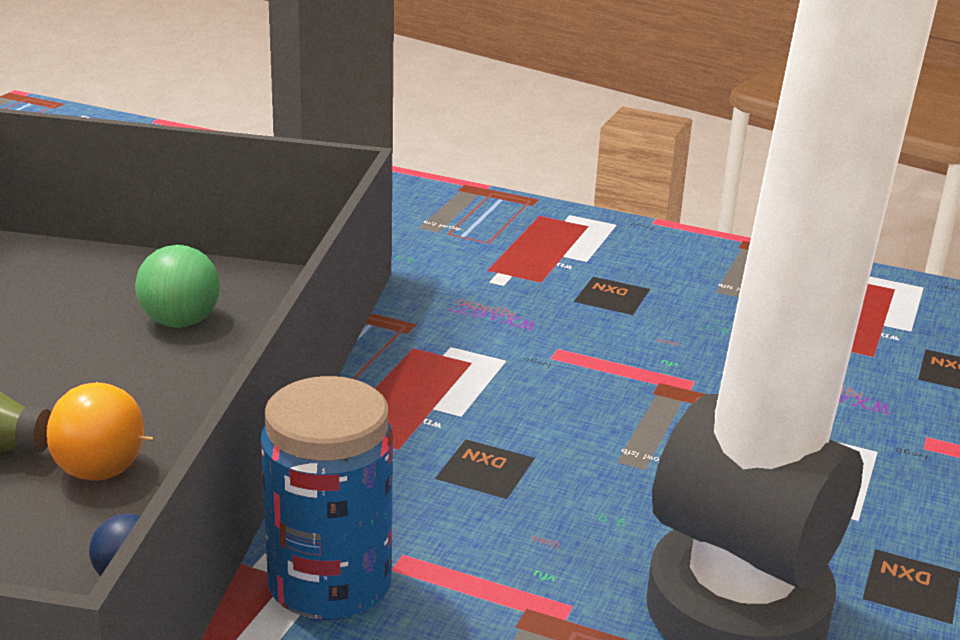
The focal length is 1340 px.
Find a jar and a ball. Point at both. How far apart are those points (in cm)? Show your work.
Jar: at (328, 497), depth ~ 74.6 cm
Ball: at (177, 286), depth ~ 105.0 cm
Gap across the image ~ 19.8 cm
Depth gap = 105.0 - 74.6 = 30.4 cm
Distance = sqrt(gap across the image**2 + depth gap**2) = sqrt(19.8**2 + 30.4**2) = 36.3 cm
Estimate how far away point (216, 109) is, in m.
3.442
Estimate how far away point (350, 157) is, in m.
1.141
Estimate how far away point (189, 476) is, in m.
0.724
